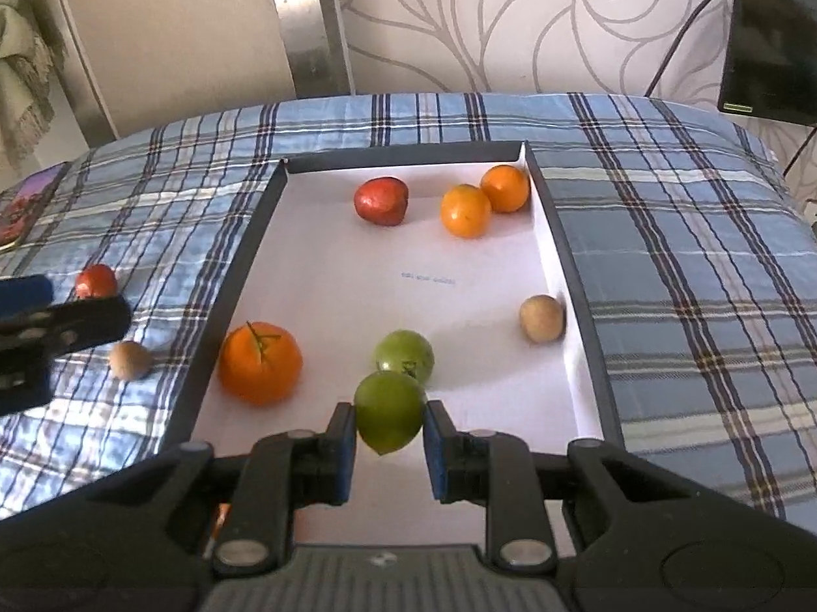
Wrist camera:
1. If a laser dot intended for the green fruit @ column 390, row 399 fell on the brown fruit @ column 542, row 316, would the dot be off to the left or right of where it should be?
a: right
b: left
a
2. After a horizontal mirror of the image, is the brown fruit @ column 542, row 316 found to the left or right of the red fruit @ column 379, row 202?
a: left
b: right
a
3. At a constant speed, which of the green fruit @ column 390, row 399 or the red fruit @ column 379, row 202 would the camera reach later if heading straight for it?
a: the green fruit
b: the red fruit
b
